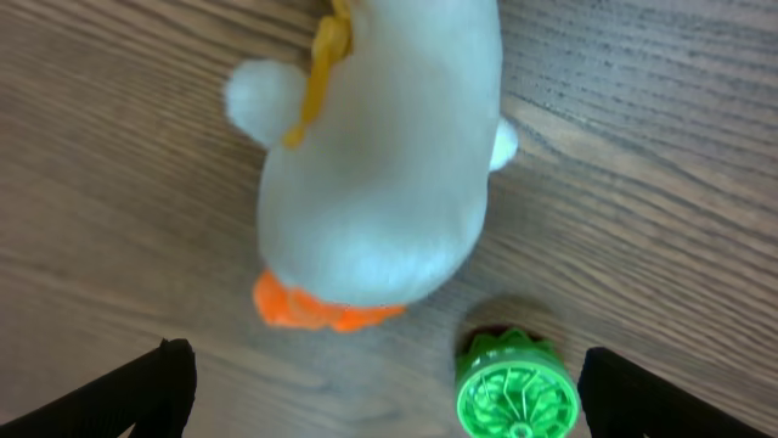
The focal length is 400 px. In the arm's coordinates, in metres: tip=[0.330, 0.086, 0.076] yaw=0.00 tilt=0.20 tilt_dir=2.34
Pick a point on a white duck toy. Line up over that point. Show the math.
White duck toy: at (379, 166)
Going straight down, the gripper lands at: (414, 239)
Gap right in the picture ≈ -0.005 m
Gap up in the picture ≈ 0.044 m
Picture right, in the arm's axes = (cos(yaw), sin(yaw)) = (cos(0.00), sin(0.00)) = (1.000, 0.000)
Picture up, in the arm's axes = (-sin(yaw), cos(yaw)) = (0.000, 1.000)
Move = gap right × picture right + gap up × picture up = -0.005 × (1.000, 0.000) + 0.044 × (0.000, 1.000) = (-0.005, 0.044) m
Target = tip + move = (0.330, 0.086) + (-0.005, 0.044) = (0.325, 0.130) m
Length of the move = √((-0.005)² + 0.044²) = 0.044 m
Lined up before the move (within 0.02 m)? 0.044 ≥ 0.02, so no
